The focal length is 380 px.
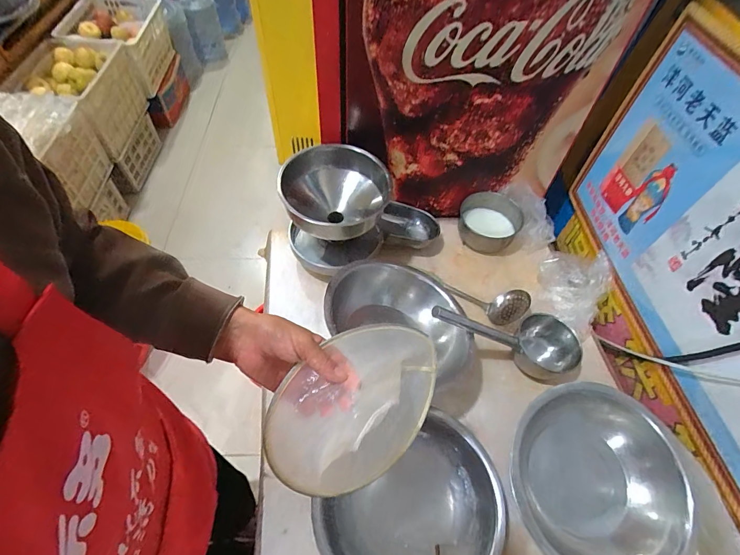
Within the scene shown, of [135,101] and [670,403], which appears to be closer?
[670,403]

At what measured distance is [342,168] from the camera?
952mm

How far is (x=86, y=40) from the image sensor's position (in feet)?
6.127

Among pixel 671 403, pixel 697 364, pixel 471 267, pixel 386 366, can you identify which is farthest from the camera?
pixel 471 267

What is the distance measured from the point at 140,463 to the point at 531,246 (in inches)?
40.30

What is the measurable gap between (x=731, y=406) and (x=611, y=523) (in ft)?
0.972

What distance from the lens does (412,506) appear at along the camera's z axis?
730mm

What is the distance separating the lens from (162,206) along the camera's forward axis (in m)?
1.981

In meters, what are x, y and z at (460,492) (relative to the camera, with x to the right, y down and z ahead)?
(0.171, 0.405, 0.722)

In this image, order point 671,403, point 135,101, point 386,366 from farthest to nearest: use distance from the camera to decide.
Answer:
point 135,101, point 671,403, point 386,366

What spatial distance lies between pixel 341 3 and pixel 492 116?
1.335ft

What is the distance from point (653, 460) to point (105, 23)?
283.8 centimetres

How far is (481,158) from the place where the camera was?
1000 millimetres

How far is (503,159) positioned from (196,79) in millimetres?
2246

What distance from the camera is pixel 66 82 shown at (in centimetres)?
170.8

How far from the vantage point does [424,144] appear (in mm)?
964

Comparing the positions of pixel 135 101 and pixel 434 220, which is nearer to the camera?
pixel 434 220

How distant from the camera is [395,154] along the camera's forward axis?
1001mm

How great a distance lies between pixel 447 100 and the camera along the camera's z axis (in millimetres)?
861

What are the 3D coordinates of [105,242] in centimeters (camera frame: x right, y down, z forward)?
(-26.4, -3.5, 38.1)

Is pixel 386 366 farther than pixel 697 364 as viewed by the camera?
No

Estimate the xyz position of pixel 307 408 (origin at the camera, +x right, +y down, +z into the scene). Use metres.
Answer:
(-0.067, 0.139, 0.409)

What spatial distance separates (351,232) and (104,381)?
61.7 centimetres
